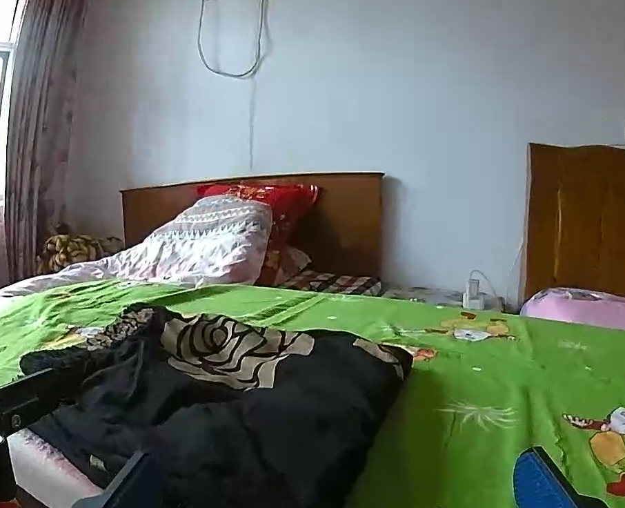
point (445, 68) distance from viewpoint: 1.7m.
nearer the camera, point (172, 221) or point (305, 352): Point (305, 352).
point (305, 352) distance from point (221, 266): 1.1m.
